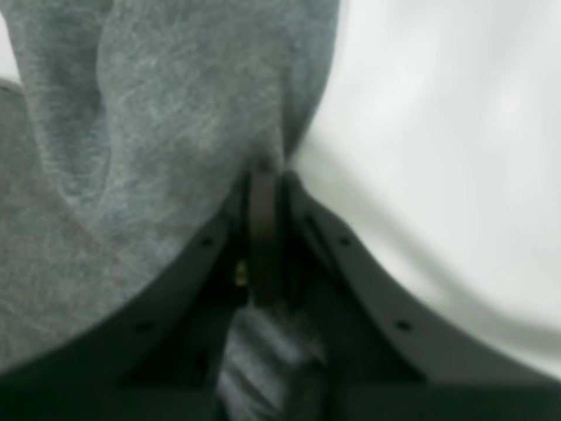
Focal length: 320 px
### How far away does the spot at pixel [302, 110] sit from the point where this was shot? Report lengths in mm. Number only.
107

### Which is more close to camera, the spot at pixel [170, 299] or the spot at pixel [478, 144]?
spot at pixel [170, 299]

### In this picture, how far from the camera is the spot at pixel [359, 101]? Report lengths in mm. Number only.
105

